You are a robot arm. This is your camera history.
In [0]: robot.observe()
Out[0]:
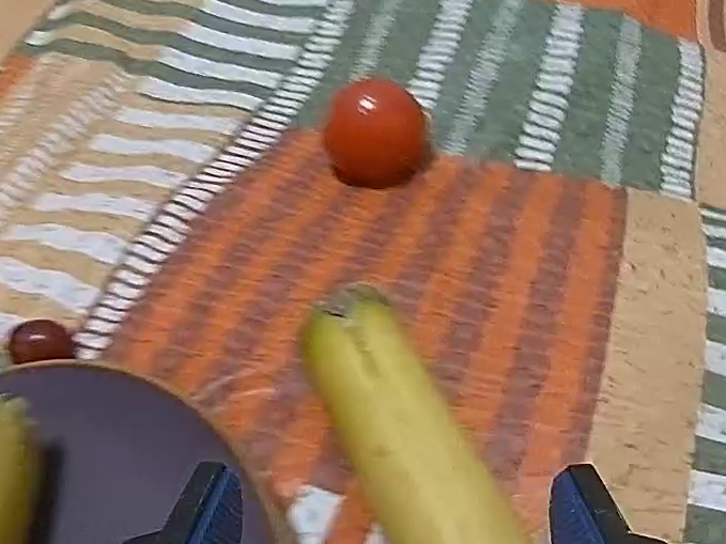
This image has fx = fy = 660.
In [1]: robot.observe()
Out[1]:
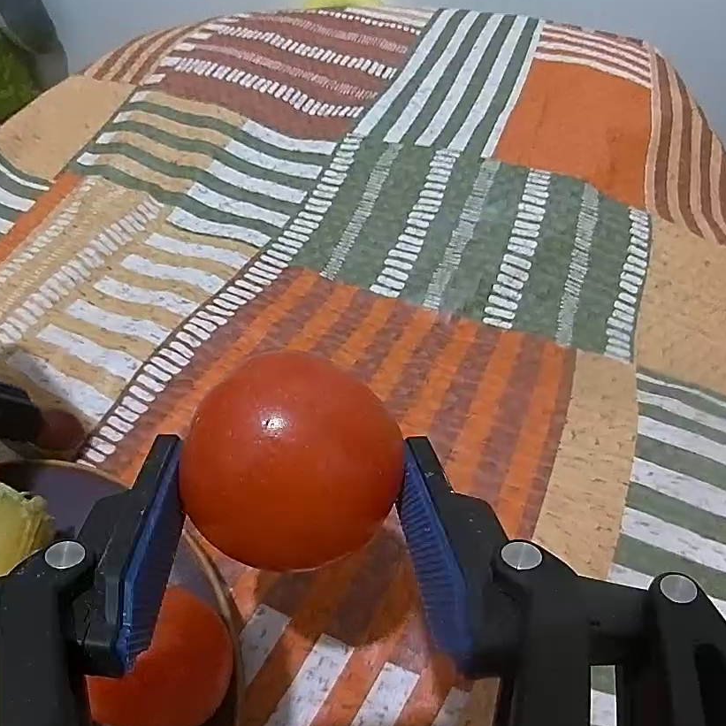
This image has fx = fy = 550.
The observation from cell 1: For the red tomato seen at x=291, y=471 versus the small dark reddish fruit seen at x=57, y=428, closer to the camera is the red tomato.
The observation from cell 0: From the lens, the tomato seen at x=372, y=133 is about 28.0 cm away.
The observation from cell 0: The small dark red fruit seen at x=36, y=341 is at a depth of 21.9 cm.
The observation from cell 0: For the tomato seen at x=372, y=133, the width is 4.7 cm.
